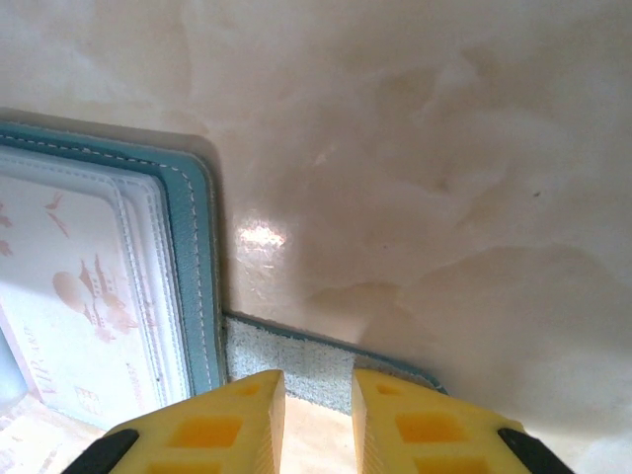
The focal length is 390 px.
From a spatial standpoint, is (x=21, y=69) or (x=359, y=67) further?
(x=21, y=69)

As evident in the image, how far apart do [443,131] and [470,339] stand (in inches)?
1.70

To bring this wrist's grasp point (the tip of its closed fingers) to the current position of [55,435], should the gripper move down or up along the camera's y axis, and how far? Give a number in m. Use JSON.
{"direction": "down", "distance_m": 0.052}

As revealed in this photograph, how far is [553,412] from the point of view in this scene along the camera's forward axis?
3.22 inches

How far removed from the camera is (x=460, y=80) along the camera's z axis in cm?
5.8

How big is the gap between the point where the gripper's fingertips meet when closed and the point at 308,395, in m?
0.009

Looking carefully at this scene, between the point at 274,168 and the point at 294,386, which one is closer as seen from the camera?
the point at 274,168

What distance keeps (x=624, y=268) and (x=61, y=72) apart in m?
0.112

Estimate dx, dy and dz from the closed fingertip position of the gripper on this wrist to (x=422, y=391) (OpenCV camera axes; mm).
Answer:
(20, -6, -17)

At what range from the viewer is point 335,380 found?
0.097 meters

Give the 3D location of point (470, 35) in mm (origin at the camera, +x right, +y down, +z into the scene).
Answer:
(22, -29, 55)

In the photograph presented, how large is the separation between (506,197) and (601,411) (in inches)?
2.02

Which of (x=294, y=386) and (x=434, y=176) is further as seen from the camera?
(x=294, y=386)

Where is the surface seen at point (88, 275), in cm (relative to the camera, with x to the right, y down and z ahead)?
(-5.6, 0.8, 9.4)

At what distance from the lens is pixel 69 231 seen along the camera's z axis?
8.9 centimetres

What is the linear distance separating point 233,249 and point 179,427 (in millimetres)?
37

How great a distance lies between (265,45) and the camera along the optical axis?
6.4 centimetres

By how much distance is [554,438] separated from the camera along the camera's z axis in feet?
0.280

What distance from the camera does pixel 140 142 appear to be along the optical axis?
8.2cm

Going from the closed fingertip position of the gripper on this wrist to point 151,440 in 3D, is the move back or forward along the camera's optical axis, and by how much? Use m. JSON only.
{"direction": "back", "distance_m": 0.033}

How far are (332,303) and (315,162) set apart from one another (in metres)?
0.032

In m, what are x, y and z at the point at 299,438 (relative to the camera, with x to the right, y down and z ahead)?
(-0.005, 0.059, 0.115)

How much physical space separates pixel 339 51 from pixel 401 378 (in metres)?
0.070

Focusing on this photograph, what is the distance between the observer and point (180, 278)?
8.9cm

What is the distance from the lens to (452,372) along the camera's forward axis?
0.085m
